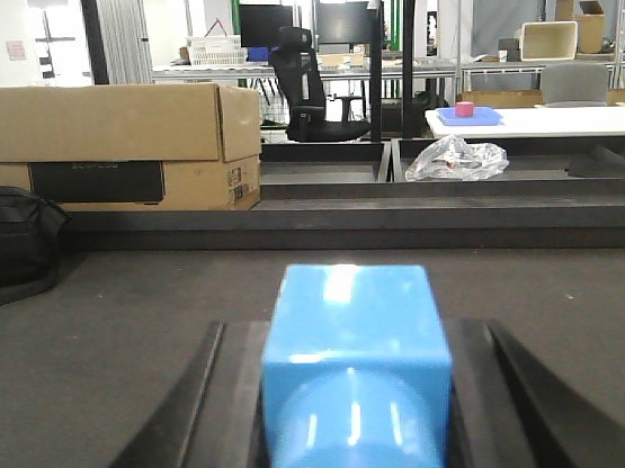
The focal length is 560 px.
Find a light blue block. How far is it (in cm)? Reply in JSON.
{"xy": [357, 375], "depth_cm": 8.2}
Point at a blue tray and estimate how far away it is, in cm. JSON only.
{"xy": [484, 115], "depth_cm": 209.9}
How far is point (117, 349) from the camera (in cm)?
69.9
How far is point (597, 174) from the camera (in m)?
1.480
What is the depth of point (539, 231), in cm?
91.8
